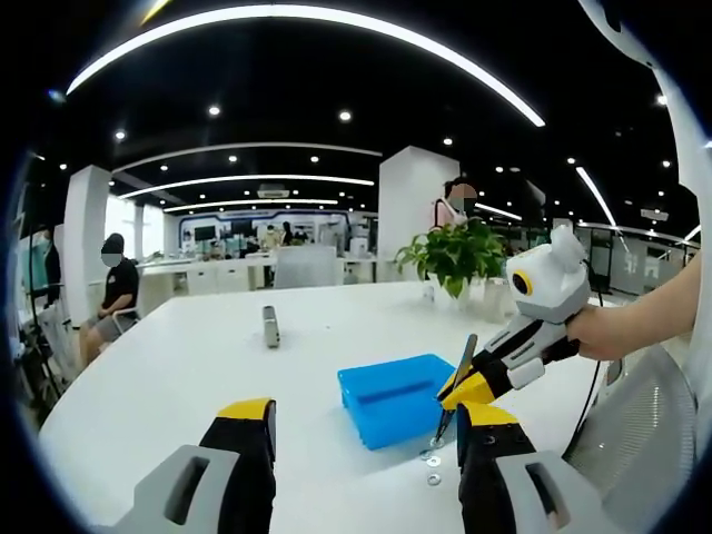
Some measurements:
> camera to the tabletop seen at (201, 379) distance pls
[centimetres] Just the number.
32.1
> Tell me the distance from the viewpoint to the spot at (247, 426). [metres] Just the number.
0.073
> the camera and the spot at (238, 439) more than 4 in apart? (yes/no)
no
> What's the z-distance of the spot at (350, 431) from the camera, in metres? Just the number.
0.262
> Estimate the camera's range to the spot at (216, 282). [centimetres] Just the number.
221.0
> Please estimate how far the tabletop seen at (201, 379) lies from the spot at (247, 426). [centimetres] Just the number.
37.1
